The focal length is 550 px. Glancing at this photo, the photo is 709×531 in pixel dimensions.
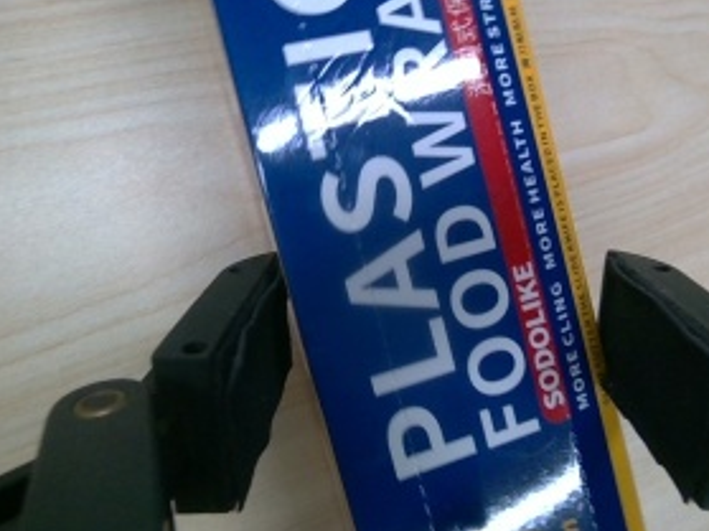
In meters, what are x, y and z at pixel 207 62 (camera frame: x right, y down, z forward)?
(-0.035, -0.049, 0.133)

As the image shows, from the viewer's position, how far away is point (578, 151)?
155 millimetres

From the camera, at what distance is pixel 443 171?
0.085 metres

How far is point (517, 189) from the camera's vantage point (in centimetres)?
8.7

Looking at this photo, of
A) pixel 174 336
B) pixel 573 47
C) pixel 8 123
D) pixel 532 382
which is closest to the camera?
pixel 174 336

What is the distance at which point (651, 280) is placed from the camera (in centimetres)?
8.3

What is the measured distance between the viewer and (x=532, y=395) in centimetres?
9.6

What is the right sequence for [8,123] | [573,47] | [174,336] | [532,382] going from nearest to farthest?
1. [174,336]
2. [532,382]
3. [8,123]
4. [573,47]

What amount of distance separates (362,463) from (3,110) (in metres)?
0.108

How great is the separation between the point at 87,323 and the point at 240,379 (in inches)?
2.70

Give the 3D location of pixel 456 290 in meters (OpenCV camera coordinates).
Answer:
(0.016, 0.004, 0.086)

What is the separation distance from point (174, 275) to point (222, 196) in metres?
0.022

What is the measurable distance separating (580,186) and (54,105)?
136 millimetres

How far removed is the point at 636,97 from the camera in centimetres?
15.9

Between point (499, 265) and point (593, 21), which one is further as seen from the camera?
point (593, 21)

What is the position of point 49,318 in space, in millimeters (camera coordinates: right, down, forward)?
(-67, 12, 126)

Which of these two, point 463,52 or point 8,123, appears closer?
point 463,52

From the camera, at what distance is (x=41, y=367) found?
0.414 ft

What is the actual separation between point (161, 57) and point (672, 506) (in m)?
0.191

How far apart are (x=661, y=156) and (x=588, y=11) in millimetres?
49

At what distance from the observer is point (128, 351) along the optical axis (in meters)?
0.130

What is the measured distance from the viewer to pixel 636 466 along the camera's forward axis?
0.160 meters

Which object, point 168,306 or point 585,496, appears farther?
point 168,306
